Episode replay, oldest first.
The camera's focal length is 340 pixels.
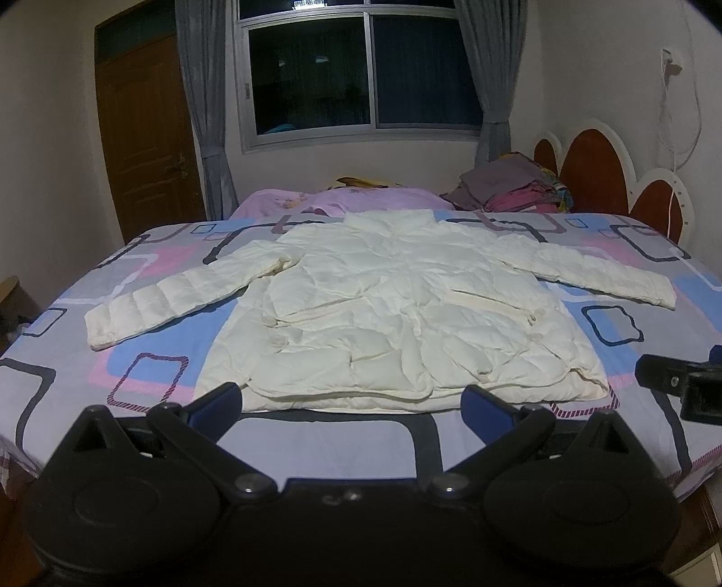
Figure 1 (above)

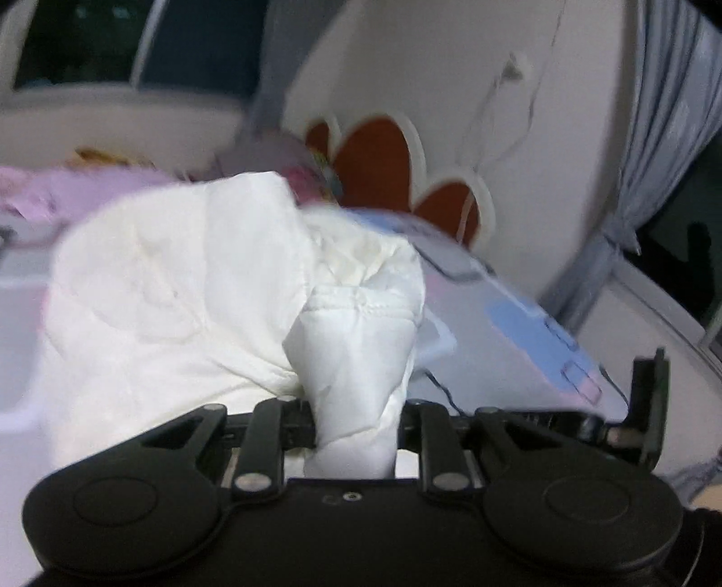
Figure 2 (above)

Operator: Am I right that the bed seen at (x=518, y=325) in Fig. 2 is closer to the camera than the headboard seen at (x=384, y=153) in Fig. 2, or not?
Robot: yes
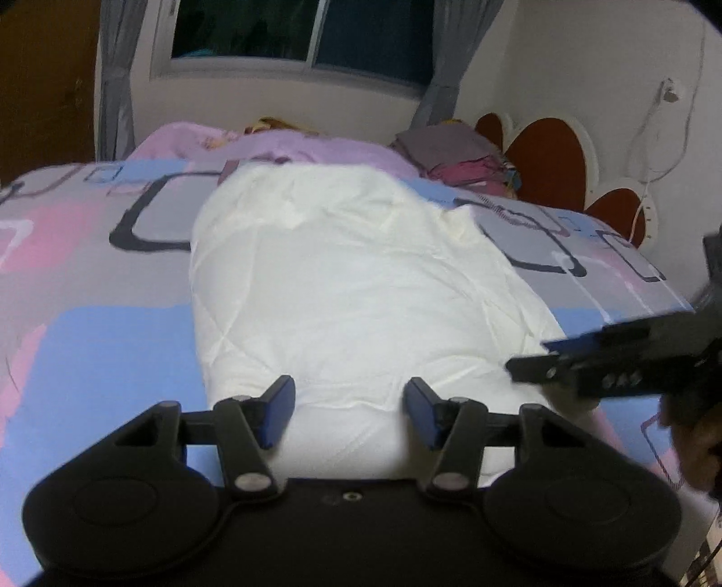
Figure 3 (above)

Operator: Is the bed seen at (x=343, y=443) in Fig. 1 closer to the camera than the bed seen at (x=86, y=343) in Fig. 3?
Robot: no
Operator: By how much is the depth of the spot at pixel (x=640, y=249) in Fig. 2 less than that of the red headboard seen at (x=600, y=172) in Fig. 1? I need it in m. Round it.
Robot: 0.60 m
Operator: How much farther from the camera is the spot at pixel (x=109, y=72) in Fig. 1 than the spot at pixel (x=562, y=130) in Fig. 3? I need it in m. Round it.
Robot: 0.27 m
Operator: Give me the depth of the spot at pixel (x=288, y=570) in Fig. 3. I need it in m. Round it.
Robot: 0.04 m
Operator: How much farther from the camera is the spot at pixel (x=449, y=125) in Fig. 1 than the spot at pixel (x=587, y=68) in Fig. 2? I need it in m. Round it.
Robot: 1.26 m
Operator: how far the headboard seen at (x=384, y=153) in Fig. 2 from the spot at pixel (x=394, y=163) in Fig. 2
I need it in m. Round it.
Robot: 0.09 m
